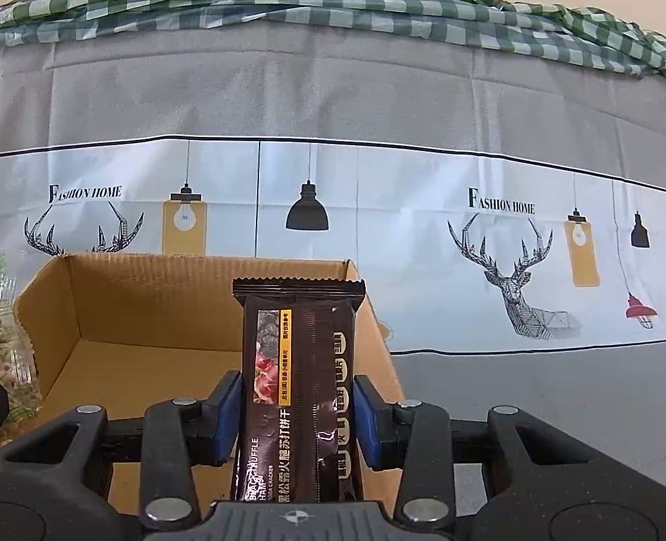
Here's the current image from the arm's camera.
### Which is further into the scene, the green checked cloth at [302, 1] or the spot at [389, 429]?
the green checked cloth at [302, 1]

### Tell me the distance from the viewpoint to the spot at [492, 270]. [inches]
24.4 inches

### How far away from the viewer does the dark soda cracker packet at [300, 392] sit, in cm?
13.5 centimeters

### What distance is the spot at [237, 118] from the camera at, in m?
0.570 meters

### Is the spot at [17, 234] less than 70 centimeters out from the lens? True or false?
true

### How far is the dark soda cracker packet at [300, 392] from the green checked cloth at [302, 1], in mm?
587 millimeters

